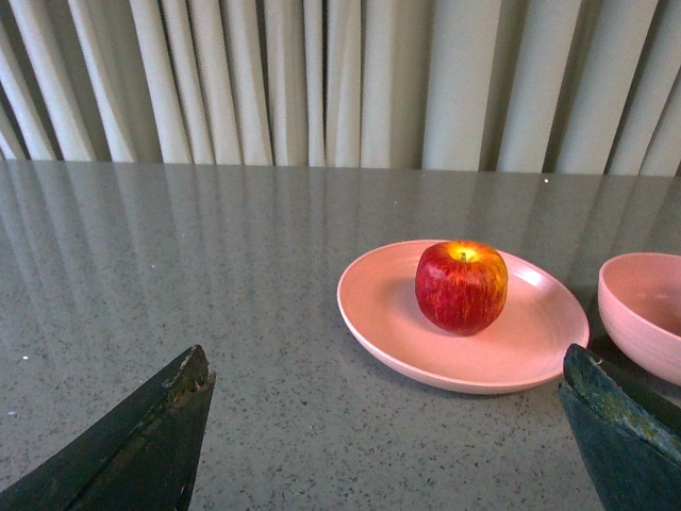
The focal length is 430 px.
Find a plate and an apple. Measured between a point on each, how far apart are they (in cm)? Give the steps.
Plate: pixel (516, 356), depth ≈ 31.5 cm
Apple: pixel (462, 274), depth ≈ 30.2 cm
Offset across the image ≈ 7.6 cm
Depth offset = 31.5 − 30.2 = 1.3 cm
Straight-line distance = √(offset across the image² + depth offset²) = √(7.6² + 1.3²) = 7.7 cm
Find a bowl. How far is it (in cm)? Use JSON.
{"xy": [640, 284], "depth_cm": 35.6}
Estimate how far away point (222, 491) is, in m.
0.224
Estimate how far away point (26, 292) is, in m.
0.385
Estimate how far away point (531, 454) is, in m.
0.247
